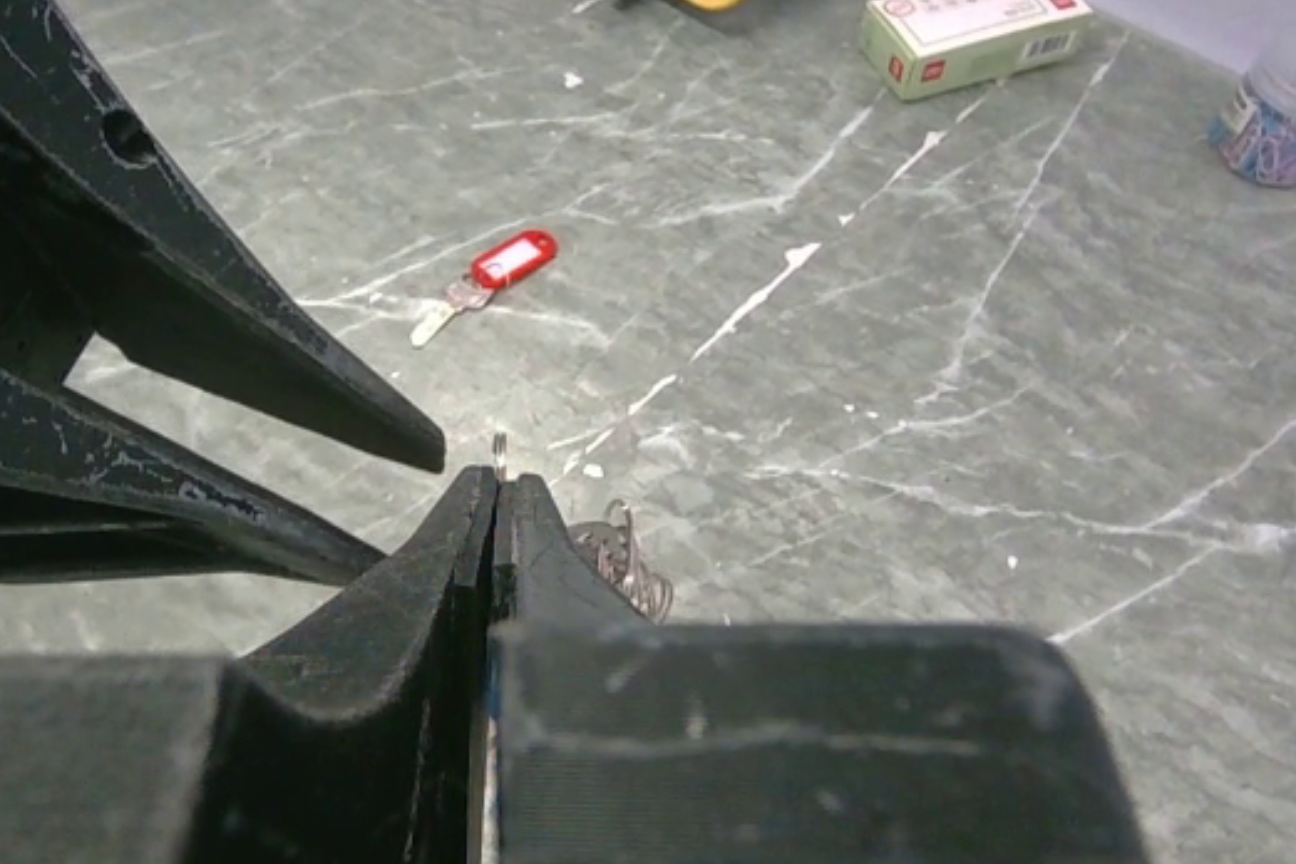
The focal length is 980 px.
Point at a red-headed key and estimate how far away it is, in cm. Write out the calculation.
Position in the image: (530, 252)
Opposite edges: (418, 323), (550, 234)
Apparent size = √((550 - 418)² + (323 - 234)²) = 159 px
Real size ≈ 8.3 cm
Distance from the camera = focal length · real size / apparent size = 980 · 8.3 / 159 = 51.2 cm
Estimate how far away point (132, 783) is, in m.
0.031
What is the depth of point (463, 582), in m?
0.097
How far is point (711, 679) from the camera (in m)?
0.033
